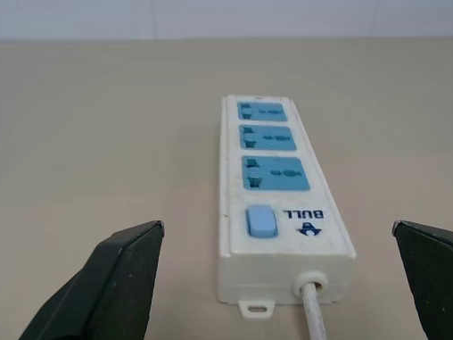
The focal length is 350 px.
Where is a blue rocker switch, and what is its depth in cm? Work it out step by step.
Pixel: (260, 219)
Edges: (247, 221), (275, 221)
Apparent size = 275 - 247 = 28 px
True size ≈ 1.2 cm
Distance = focal length * true size / apparent size = 350 * 1.2 / 28 = 15.0 cm
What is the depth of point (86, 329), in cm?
5.8
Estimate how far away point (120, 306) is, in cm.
7.0
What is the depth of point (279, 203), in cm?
16.7
